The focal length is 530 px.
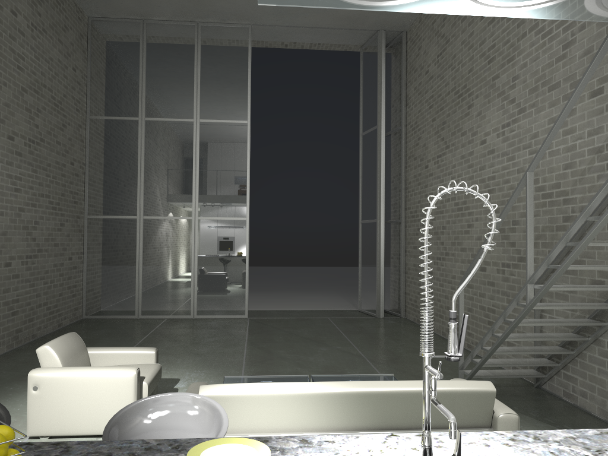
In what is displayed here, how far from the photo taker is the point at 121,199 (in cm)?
1048

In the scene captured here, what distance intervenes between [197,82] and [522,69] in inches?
260

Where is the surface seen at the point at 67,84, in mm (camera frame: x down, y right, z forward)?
(-2572, -4233, 9444)

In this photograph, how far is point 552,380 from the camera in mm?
5497

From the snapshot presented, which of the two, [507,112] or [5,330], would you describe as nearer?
[507,112]

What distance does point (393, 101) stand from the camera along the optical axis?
1150 centimetres

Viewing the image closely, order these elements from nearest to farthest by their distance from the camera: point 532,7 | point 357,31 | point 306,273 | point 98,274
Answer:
point 532,7 → point 98,274 → point 357,31 → point 306,273

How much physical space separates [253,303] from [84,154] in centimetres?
537

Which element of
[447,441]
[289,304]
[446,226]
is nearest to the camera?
[447,441]

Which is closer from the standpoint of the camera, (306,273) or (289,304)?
(289,304)

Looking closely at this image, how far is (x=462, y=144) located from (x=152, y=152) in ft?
19.7

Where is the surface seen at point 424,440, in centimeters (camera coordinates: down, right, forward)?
(51, 29, 128)

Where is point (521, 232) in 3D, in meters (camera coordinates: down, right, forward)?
(0.05, 2.55, 6.18)

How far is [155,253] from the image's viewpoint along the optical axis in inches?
414

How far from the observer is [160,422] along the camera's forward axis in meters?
2.11

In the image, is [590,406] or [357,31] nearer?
[590,406]

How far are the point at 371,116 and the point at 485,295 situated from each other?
18.0 ft

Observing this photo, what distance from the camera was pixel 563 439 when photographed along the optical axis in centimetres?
158

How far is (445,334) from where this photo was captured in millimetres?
8635

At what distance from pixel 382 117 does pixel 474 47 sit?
3504 mm

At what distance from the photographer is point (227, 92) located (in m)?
10.7

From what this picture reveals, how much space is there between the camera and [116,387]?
4129 millimetres

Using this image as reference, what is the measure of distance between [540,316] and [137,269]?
754 centimetres
